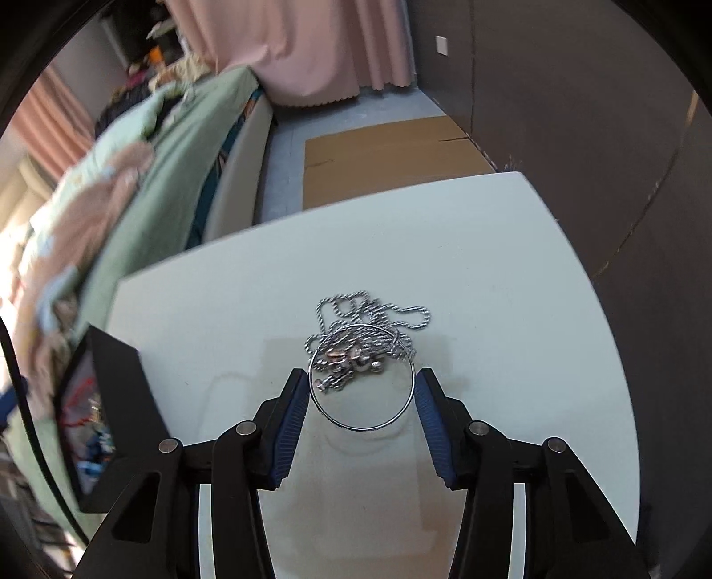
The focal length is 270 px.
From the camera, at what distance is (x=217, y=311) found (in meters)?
0.19

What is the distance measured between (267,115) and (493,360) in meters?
1.41

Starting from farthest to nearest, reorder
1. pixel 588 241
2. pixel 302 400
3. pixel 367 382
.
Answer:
pixel 588 241
pixel 367 382
pixel 302 400

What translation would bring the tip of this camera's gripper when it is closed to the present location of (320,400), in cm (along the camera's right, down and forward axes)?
(-2.3, 1.5, 1.7)

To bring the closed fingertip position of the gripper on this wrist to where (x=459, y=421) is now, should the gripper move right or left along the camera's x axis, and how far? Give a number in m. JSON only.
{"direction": "right", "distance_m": 0.031}

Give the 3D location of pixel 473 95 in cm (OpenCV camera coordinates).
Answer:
(40.7, -76.0, 70.3)

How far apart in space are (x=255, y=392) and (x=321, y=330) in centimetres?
5.7

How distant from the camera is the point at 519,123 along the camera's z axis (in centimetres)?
54.1

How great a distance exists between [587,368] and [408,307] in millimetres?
118

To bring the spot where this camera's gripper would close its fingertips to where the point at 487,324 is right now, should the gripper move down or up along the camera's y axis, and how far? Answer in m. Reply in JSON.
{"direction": "up", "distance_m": 0.027}

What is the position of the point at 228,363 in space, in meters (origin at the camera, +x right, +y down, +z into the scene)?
(-0.088, 0.038, 0.167)

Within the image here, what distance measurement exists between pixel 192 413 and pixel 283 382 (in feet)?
0.25

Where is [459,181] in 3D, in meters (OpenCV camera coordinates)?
(0.079, -0.101, 0.194)

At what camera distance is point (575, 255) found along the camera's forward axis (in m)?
0.15

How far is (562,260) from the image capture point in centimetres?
14.7

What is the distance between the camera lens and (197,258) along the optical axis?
0.719ft

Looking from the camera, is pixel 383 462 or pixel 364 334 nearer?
pixel 383 462

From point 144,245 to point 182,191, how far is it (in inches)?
6.66

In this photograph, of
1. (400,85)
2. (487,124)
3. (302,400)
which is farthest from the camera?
(400,85)

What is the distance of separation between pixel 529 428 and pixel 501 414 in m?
0.02

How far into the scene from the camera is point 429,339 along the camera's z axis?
149mm

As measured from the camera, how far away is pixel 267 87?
0.95 meters

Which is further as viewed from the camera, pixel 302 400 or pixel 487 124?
pixel 487 124

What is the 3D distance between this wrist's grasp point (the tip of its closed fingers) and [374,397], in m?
0.02

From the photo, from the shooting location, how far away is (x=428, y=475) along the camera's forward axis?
11.8 centimetres

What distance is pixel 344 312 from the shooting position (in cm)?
16.6
